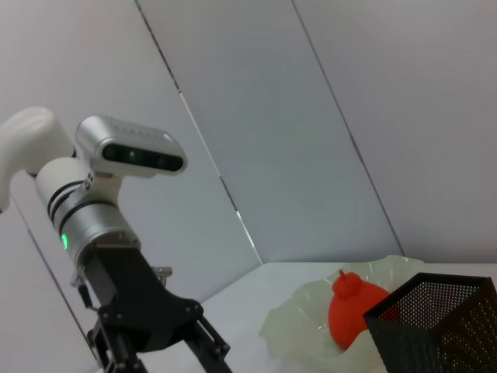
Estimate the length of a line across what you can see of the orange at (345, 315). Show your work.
Actual size: about 7.7 cm
Opposite edges: (333, 339), (364, 281)
Apparent size = sqrt((364 - 333)^2 + (339 - 281)^2) = 66 px
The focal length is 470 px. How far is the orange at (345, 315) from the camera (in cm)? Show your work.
Distance = focal length * actual size / apparent size = 470 * 7.7 / 66 = 54.8 cm
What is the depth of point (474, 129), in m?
0.580
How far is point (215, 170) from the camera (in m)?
1.064
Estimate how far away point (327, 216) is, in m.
0.864
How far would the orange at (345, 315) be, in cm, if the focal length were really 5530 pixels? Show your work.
Distance = focal length * actual size / apparent size = 5530 * 7.7 / 66 = 645.2 cm
